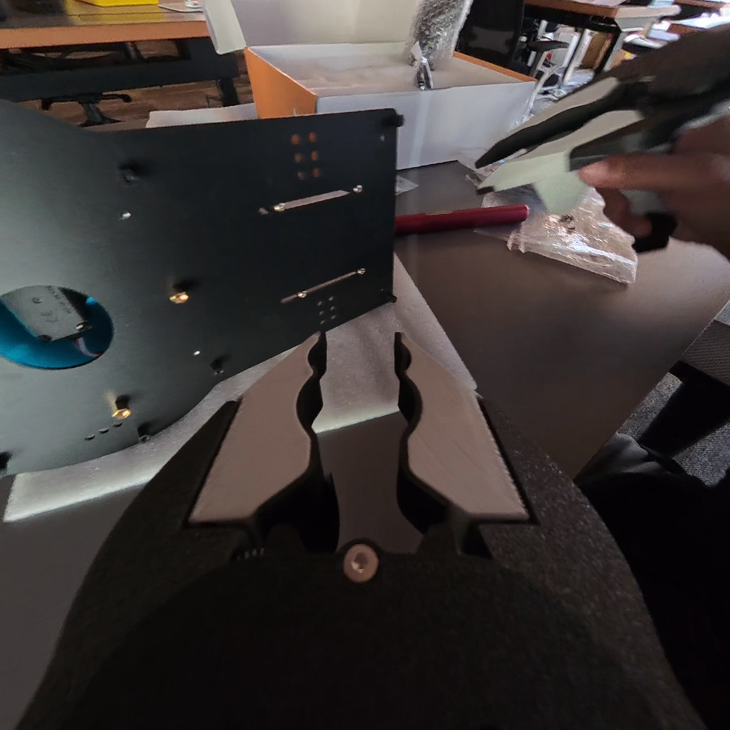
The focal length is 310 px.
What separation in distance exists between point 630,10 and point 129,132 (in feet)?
8.794

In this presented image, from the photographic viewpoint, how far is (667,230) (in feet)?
0.847

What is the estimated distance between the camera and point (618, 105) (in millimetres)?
229

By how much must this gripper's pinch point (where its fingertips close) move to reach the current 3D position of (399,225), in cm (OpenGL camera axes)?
(3.6, 13.2, -16.9)

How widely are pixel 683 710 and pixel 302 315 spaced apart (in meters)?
0.212

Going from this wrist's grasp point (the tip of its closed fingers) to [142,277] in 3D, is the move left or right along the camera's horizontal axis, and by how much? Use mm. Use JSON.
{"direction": "left", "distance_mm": 105}

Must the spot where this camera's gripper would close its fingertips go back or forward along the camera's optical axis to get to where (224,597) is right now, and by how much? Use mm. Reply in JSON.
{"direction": "back", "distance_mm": 105}

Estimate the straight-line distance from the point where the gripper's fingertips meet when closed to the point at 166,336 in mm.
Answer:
107

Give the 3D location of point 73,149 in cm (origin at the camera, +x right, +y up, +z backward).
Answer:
(-10.5, 7.8, -11.1)

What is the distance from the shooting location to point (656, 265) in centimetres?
32.2

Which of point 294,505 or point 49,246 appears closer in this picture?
point 294,505

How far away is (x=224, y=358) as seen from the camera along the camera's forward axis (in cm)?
19.3

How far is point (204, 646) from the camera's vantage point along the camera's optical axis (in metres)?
0.043

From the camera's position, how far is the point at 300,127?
0.508ft

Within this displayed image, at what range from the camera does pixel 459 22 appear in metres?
0.486

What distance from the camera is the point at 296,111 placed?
1.238 feet

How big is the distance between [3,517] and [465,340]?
0.302 meters

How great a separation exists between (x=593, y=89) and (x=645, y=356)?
0.210m

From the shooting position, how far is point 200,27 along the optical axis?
0.870 m

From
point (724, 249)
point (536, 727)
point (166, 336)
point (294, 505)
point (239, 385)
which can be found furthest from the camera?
point (724, 249)

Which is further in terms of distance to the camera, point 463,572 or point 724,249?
point 724,249

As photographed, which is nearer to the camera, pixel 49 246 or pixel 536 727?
pixel 536 727

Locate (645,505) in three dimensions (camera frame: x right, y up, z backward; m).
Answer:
(0.231, -0.116, -0.252)

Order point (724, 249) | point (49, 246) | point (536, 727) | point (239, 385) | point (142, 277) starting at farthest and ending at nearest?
1. point (724, 249)
2. point (239, 385)
3. point (142, 277)
4. point (49, 246)
5. point (536, 727)

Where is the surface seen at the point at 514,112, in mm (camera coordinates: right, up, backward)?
(216, 366, -443)

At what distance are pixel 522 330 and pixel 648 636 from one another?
0.241 m

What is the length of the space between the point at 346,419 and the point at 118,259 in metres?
0.142
